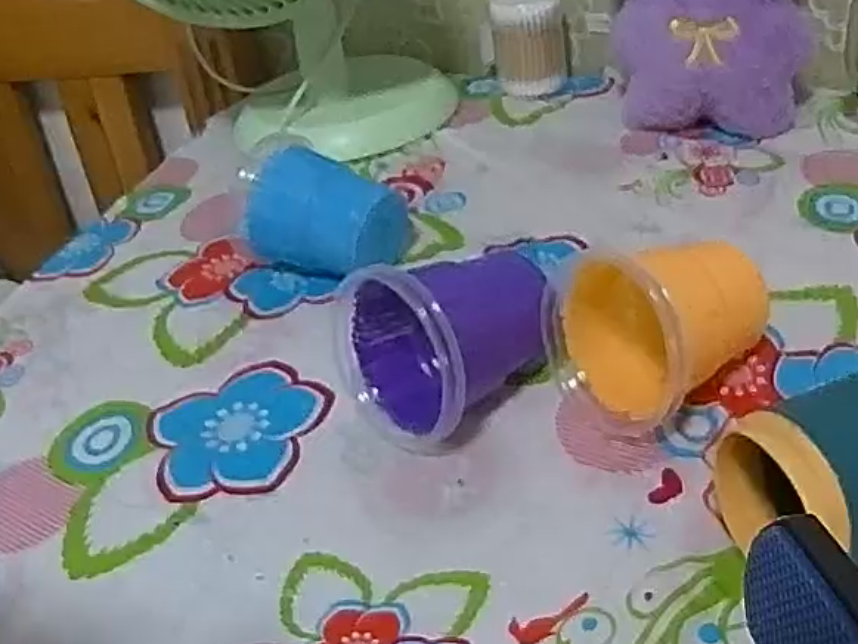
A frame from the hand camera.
The arm must reach the purple cup @ 449,346, starting from the blue cup @ 319,210; which direction across the image is that, left or right?
A) right B) left
A) right
Suppose the blue cup @ 319,210 is to be moved into the purple cup @ 449,346's column of the photo. Is the needed shift toward the left?
A) no B) yes
A) no
Suppose a haze effect is added that grows stronger toward the bottom of the picture; which of the blue cup @ 319,210 or the purple cup @ 449,346 looks hazier?
A) the purple cup B) the blue cup
A) the purple cup
